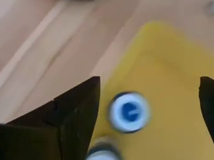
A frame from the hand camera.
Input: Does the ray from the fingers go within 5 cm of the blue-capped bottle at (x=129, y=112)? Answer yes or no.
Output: Yes
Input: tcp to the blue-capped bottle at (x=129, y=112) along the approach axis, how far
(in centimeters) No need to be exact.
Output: 3 cm
